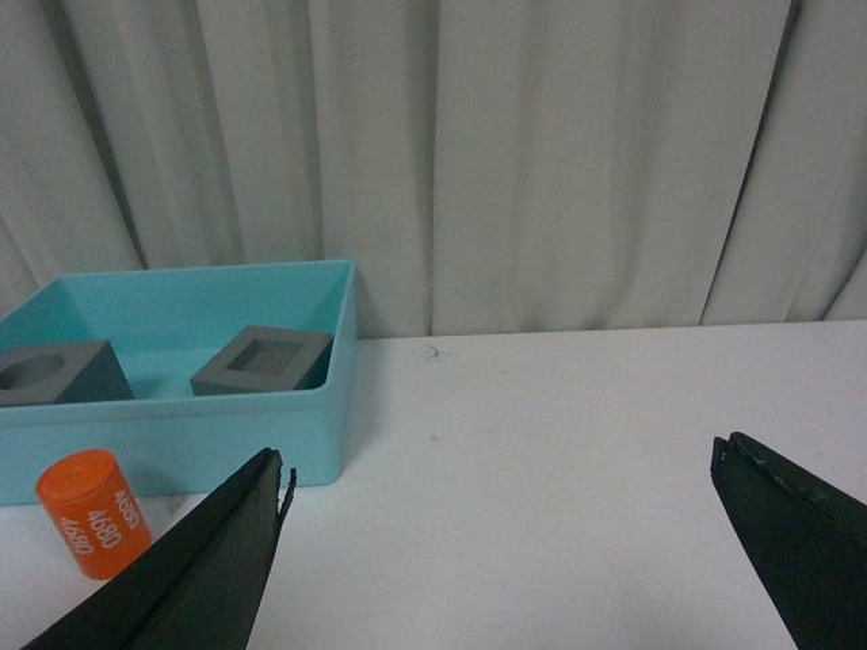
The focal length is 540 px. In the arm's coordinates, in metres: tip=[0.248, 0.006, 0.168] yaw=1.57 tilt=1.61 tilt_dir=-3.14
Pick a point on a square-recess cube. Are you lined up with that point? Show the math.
Square-recess cube: pixel (266, 359)
Spot straight below the gripper: below the image
Error right in the image ~ -0.162 m
Error up in the image ~ 0.325 m
Image right, in the arm's axes = (cos(yaw), sin(yaw)) = (cos(1.57), sin(1.57)) = (0.001, 1.000)
Image up, in the arm's axes = (-sin(yaw), cos(yaw)) = (-1.000, 0.001)
Move = error right * image right + error up * image up = -0.162 * (0.001, 1.000) + 0.325 * (-1.000, 0.001) = (-0.325, -0.162) m
Target = tip + move = (0.248, 0.006) + (-0.325, -0.162) = (-0.077, -0.156) m
Distance to move = sqrt((-0.325)**2 + (-0.162)**2) = 0.363 m
Lined up (within 0.02 m)? 0.363 >= 0.02, so no
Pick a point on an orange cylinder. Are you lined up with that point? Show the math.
Orange cylinder: pixel (86, 494)
Spot straight below the gripper: below the image
Error right in the image ~ -0.231 m
Error up in the image ~ 0.167 m
Image right, in the arm's axes = (cos(yaw), sin(yaw)) = (cos(1.57), sin(1.57)) = (0.001, 1.000)
Image up, in the arm's axes = (-sin(yaw), cos(yaw)) = (-1.000, 0.001)
Move = error right * image right + error up * image up = -0.231 * (0.001, 1.000) + 0.167 * (-1.000, 0.001) = (-0.167, -0.231) m
Target = tip + move = (0.248, 0.006) + (-0.167, -0.231) = (0.081, -0.225) m
Distance to move = sqrt((-0.167)**2 + (-0.231)**2) = 0.285 m
Lined up (within 0.02 m)? 0.285 >= 0.02, so no
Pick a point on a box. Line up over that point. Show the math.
Box: pixel (176, 440)
Spot straight below the gripper: below the image
Error right in the image ~ -0.205 m
Error up in the image ~ 0.233 m
Image right, in the arm's axes = (cos(yaw), sin(yaw)) = (cos(1.57), sin(1.57)) = (0.001, 1.000)
Image up, in the arm's axes = (-sin(yaw), cos(yaw)) = (-1.000, 0.001)
Move = error right * image right + error up * image up = -0.205 * (0.001, 1.000) + 0.233 * (-1.000, 0.001) = (-0.233, -0.205) m
Target = tip + move = (0.248, 0.006) + (-0.233, -0.205) = (0.015, -0.199) m
Distance to move = sqrt((-0.233)**2 + (-0.205)**2) = 0.310 m
Lined up already (within 0.02 m)? 0.310 >= 0.02, so no
